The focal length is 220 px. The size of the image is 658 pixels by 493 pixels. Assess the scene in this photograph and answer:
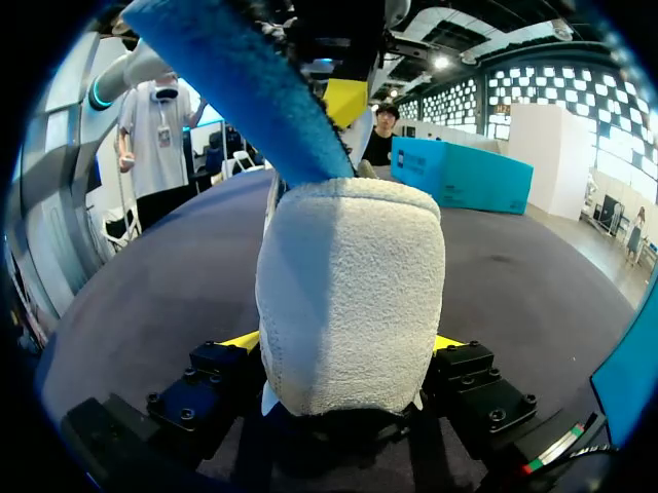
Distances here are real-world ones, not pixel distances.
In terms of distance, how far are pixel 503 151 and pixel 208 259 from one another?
6.506 meters

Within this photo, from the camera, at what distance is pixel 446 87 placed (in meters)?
4.870

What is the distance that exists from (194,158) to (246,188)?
3003mm

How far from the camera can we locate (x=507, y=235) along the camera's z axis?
308 mm

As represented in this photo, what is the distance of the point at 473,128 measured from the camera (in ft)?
15.323

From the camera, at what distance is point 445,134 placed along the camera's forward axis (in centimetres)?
486.4

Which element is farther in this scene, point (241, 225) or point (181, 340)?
point (241, 225)

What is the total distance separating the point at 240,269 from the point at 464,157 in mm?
437

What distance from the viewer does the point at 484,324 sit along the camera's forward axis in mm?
150

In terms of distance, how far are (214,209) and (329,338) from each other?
0.475 meters

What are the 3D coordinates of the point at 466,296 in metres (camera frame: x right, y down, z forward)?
(0.119, 0.043, 0.183)

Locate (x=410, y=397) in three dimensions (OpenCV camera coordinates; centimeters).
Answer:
(2.3, 4.9, 5.8)

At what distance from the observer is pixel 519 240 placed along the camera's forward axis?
291 millimetres

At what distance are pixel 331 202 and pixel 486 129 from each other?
6825mm

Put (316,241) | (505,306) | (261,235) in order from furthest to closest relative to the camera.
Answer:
1. (261,235)
2. (505,306)
3. (316,241)

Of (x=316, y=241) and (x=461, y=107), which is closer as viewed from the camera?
(x=316, y=241)

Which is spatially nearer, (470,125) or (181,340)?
(181,340)

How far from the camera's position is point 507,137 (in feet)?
12.672

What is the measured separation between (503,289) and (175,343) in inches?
12.59

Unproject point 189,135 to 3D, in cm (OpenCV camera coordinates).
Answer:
(-203.1, -155.6, 201.3)

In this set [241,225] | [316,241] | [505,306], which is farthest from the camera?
[241,225]

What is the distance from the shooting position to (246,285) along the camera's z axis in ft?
0.648

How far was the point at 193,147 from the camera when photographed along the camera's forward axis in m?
2.454
